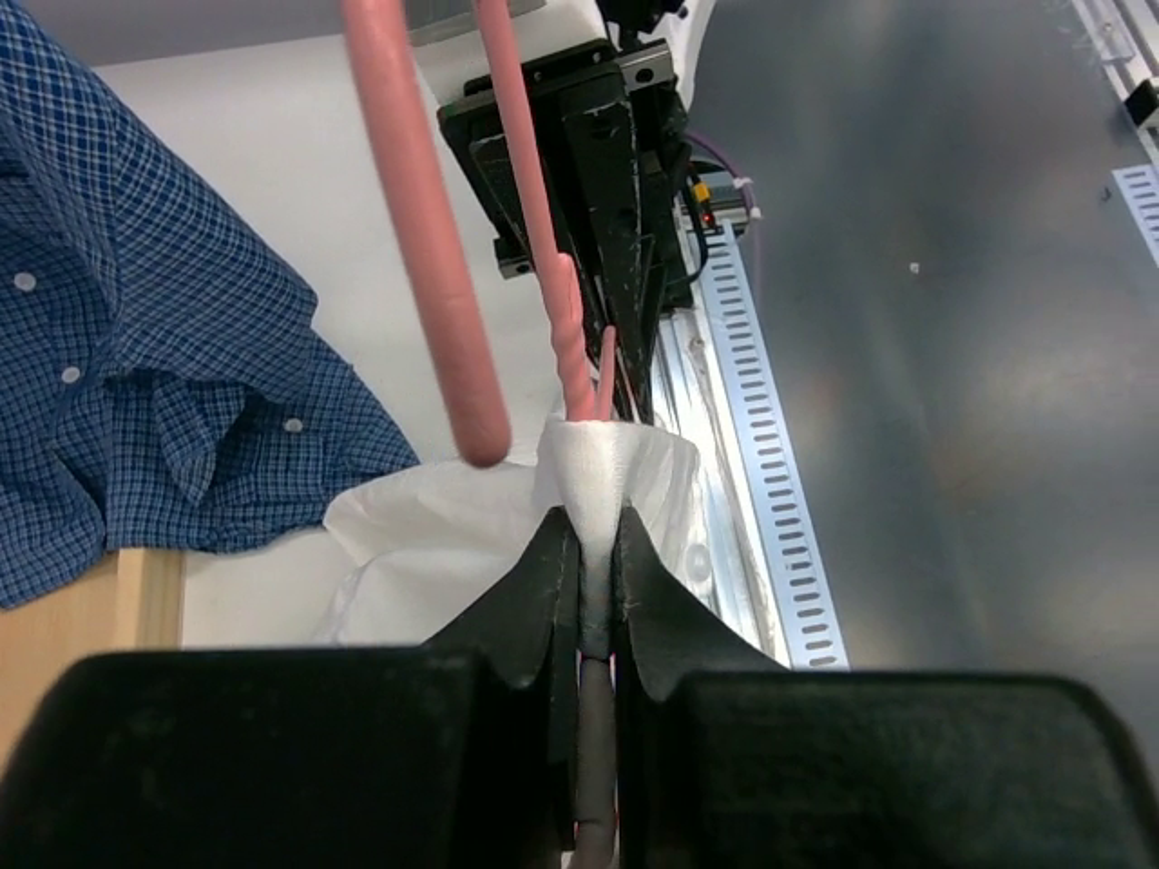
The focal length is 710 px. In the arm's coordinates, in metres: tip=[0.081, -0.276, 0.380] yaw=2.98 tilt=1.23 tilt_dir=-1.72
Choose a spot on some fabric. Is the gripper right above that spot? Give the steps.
Fabric: pixel (178, 415)
Spot straight below the gripper: (593, 526)
Error right in the picture ≈ -0.293 m
Error up in the picture ≈ 0.144 m
Picture right, in the arm's axes = (cos(yaw), sin(yaw)) = (cos(2.98), sin(2.98)) = (-0.987, 0.161)
Picture up, in the arm's axes = (-sin(yaw), cos(yaw)) = (-0.161, -0.987)
Move = error right × picture right + error up × picture up = -0.293 × (-0.987, 0.161) + 0.144 × (-0.161, -0.987) = (0.266, -0.189) m
Goal = tip + move = (0.081, -0.276) + (0.266, -0.189) = (0.347, -0.465) m
Distance to move = √(0.266² + (-0.189)²) = 0.326 m
Lined up (within 0.02 m)? 0.326 ≥ 0.02, so no
